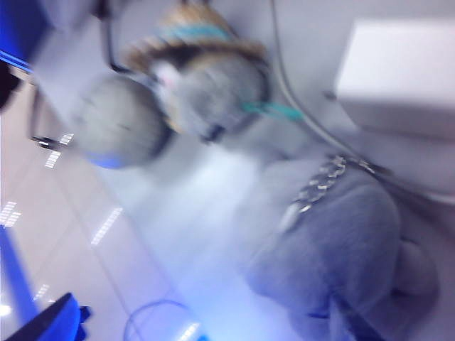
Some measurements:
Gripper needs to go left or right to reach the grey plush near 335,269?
Right
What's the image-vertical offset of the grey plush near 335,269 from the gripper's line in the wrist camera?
Up 0.1 inches
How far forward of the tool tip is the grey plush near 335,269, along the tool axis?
Approximately 0.3 inches
